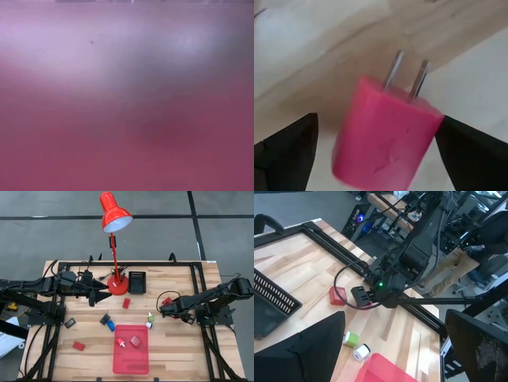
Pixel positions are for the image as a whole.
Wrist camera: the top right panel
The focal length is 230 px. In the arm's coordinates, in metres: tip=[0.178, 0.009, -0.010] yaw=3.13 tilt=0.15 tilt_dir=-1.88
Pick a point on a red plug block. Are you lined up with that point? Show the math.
Red plug block: at (385, 135)
Where the gripper would land: (378, 123)
Offset right in the image ≈ -0.001 m
Offset up in the image ≈ 0.005 m (measured parallel to the ground, though from here the point appears below the landing spot)
Image right, in the arm's axes = (cos(yaw), sin(yaw)) = (cos(3.13), sin(3.13)) = (-1.000, 0.012)
Image up, in the arm's axes = (-sin(yaw), cos(yaw)) = (-0.012, -1.000)
Move = offset right × image right + offset up × image up = -0.001 × (-1.000, 0.012) + 0.005 × (-0.012, -1.000) = (0.001, -0.005) m
Target = tip + move = (0.178, 0.009) + (0.001, -0.005) = (0.179, 0.004) m
Distance to move = √(0.001² + (-0.005)²) = 0.005 m
Lined up (within 0.02 m)? 0.005 < 0.02, so yes
